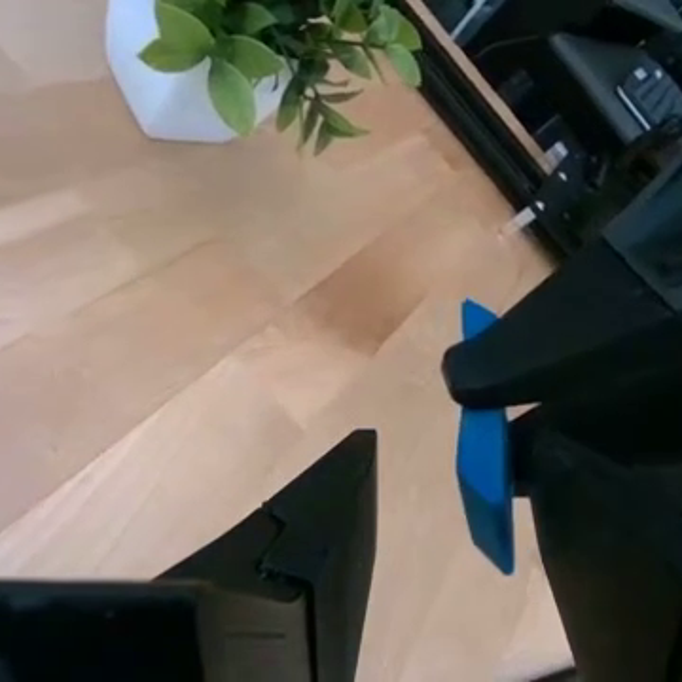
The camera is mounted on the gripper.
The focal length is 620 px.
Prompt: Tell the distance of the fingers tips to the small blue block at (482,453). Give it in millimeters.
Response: 12 millimeters

